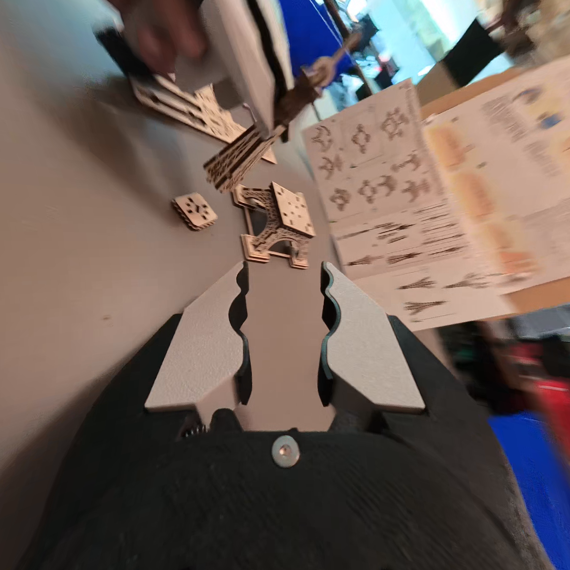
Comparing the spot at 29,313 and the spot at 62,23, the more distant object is the spot at 62,23.
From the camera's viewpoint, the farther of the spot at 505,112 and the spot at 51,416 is the spot at 505,112.
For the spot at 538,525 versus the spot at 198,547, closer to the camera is the spot at 198,547.
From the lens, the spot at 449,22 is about 451.0 cm away.
